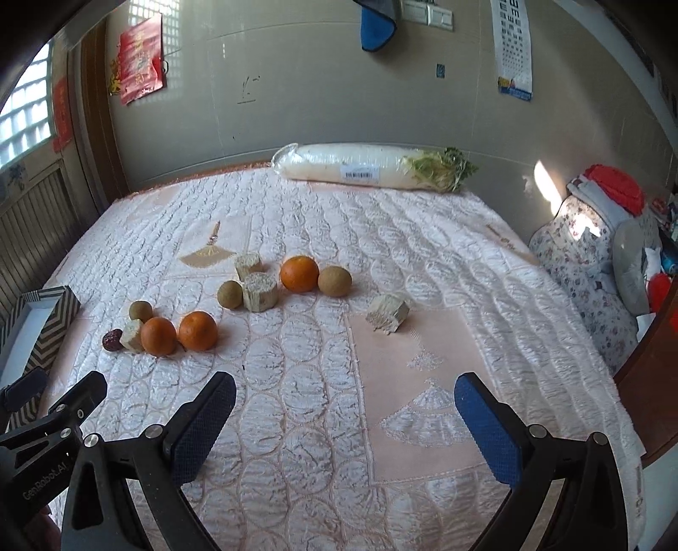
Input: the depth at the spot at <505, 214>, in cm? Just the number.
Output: 90.1
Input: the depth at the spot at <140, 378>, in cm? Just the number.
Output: 16.4
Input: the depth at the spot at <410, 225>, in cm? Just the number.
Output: 31.1
